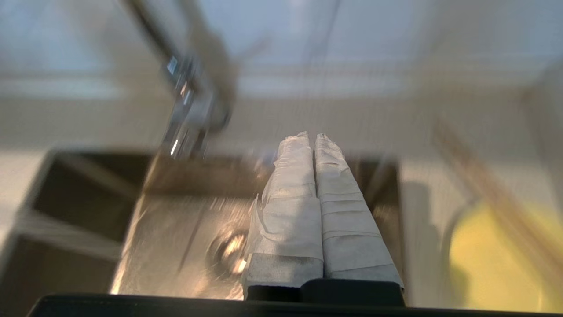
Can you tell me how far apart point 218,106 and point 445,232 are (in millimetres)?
290

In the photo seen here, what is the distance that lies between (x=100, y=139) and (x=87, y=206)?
142mm

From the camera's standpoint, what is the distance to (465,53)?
29.9 centimetres

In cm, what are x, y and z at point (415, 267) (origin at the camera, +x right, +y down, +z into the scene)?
(13.2, 10.7, 28.2)

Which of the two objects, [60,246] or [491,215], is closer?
[491,215]

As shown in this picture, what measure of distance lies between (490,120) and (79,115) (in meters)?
0.55

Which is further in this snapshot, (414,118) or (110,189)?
(110,189)

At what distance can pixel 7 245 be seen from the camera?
0.36 meters

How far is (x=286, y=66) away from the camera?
33.4 cm

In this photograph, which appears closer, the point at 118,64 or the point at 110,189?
the point at 118,64

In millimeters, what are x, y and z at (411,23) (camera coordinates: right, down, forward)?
(124, -132, 272)

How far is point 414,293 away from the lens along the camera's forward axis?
27.5 centimetres

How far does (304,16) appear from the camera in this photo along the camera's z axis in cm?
27.4

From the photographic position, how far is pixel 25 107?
43.8 cm

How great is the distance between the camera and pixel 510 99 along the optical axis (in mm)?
330

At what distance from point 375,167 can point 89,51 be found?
38.2 cm

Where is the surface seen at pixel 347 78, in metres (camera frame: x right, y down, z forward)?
(0.077, -0.099, 0.341)

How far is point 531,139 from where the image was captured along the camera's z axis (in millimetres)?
311

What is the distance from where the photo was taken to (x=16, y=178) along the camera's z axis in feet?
1.30

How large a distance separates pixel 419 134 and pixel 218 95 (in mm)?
246

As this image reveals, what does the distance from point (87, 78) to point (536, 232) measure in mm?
568
